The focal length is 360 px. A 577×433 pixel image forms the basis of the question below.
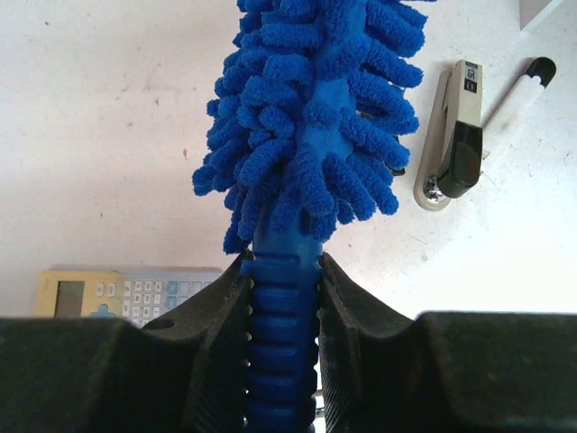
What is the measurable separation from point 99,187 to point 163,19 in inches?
7.52

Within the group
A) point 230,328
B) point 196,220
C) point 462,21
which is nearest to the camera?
point 230,328

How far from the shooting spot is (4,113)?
13.52 inches

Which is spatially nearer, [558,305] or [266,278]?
[266,278]

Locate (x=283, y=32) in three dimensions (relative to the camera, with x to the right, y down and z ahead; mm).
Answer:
(-2, -55, 106)

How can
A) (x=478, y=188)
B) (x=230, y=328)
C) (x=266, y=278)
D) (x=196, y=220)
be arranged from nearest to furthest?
(x=230, y=328) → (x=266, y=278) → (x=196, y=220) → (x=478, y=188)

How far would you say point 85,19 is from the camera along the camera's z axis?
36.7cm

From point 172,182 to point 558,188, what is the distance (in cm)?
39.5

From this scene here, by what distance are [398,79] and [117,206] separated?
29.9 centimetres

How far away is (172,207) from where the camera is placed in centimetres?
33.8

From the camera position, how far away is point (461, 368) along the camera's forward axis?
3.4cm

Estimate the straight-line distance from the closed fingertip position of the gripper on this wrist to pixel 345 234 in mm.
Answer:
202

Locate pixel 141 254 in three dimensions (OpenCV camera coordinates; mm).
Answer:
(-136, 36, 328)

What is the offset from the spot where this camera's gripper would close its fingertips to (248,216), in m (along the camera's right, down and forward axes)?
(-0.011, -0.018, -0.033)

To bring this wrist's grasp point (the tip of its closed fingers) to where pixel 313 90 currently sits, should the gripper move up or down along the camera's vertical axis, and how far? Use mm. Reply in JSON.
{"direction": "up", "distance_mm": 56}

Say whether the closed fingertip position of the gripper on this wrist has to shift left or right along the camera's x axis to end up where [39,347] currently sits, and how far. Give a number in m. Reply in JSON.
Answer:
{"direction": "left", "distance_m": 0.021}

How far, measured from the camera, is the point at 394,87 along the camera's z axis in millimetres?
112

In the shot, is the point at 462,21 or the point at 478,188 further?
the point at 462,21

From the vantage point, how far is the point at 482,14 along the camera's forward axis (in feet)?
1.310

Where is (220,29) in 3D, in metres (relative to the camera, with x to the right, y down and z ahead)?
(-0.073, -0.199, 0.375)

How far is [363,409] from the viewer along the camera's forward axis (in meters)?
0.066

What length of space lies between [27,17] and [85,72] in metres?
0.087

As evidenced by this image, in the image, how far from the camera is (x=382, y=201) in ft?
0.378

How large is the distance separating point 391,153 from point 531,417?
0.301 ft

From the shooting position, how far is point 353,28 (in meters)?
0.103
